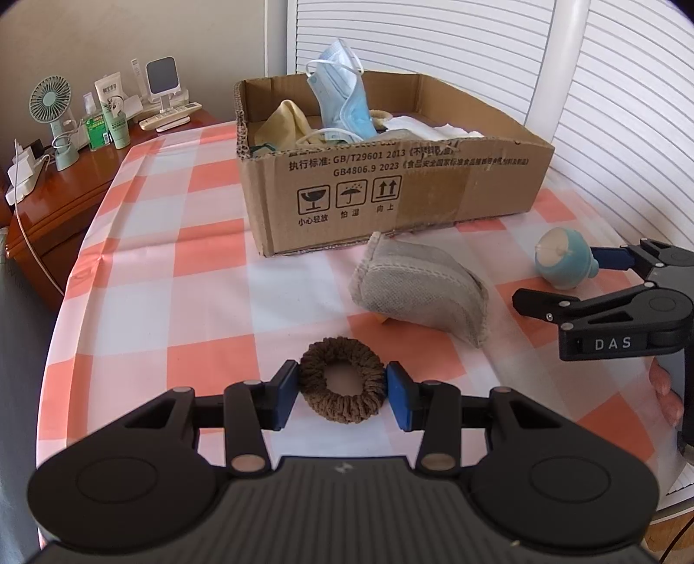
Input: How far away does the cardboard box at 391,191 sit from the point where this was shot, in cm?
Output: about 20.4 cm
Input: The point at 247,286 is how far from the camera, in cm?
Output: about 20.5 cm
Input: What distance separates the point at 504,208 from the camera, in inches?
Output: about 10.0 in
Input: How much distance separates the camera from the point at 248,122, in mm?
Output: about 351 mm
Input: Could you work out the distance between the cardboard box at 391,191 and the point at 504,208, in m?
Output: about 0.122 m
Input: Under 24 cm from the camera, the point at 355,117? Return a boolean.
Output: false
